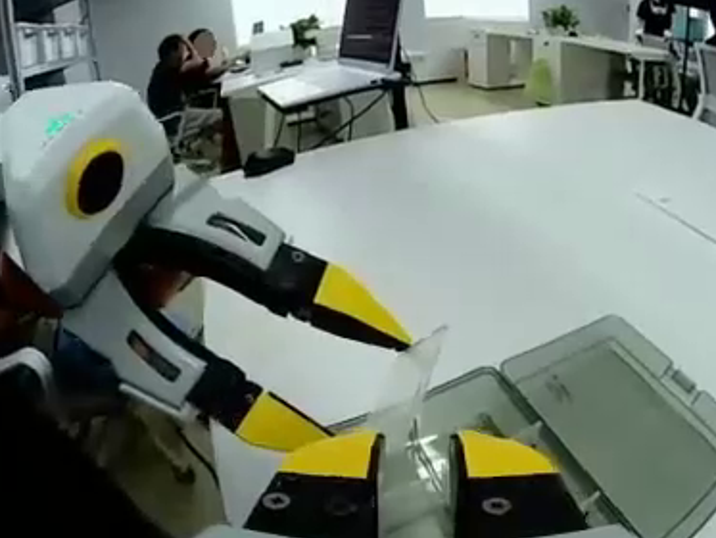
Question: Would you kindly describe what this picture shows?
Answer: Yellow-tipped black gripper fingers are around a thin clear piece near an open clear plastic box, with another robot gripper reaching in from the left and people and desks behind.

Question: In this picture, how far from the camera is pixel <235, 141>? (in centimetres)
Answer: 266.9 cm.

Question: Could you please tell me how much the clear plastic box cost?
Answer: I'm sorry, but I can't tell the price of the box from a photo.

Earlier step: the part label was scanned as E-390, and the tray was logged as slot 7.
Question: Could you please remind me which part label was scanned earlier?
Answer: The part label scanned earlier was E-390.

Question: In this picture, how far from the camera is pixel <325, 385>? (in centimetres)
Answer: 30.8 cm.

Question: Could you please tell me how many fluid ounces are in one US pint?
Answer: 16 US fluid ounces

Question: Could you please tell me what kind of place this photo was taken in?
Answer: It looks like an office or lab-style workspace with desks and people in the background.

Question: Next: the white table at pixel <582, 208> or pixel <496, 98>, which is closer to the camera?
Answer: The white table at pixel <582, 208>.

